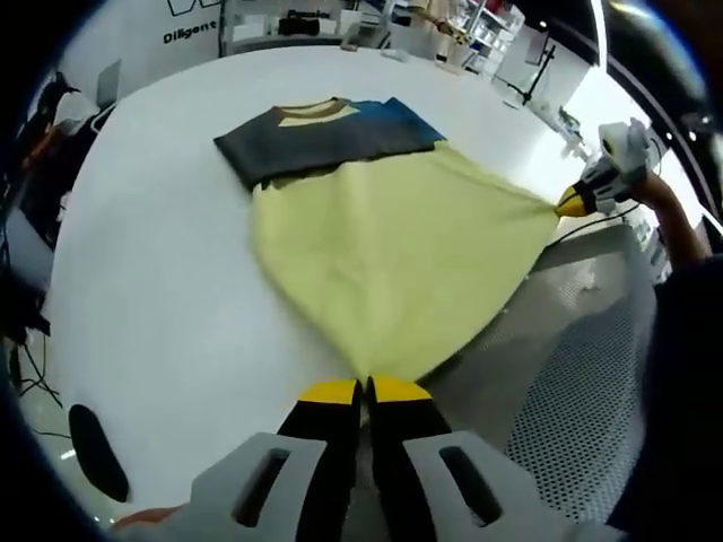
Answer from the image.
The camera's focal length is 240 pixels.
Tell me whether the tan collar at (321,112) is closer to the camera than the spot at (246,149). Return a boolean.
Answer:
False
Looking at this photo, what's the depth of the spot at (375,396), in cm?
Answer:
8.8 cm from the camera.
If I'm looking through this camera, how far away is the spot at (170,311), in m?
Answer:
Around 0.154 m.
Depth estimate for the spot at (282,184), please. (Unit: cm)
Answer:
Depth: 23.6 cm.
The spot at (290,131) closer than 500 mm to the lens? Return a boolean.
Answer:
True
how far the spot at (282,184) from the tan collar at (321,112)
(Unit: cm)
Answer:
It's about 20.3 cm.
